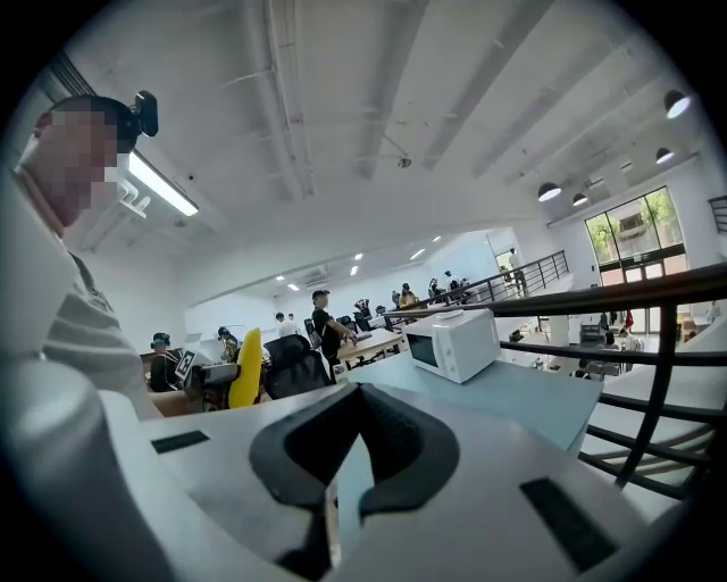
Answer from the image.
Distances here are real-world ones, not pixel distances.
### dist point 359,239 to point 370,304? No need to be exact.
around 3.0 m

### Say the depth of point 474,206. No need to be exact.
around 3.2 m

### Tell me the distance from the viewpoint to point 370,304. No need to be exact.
around 5.4 m

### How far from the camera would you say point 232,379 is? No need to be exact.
around 0.2 m

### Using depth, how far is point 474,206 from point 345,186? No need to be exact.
around 2.9 m

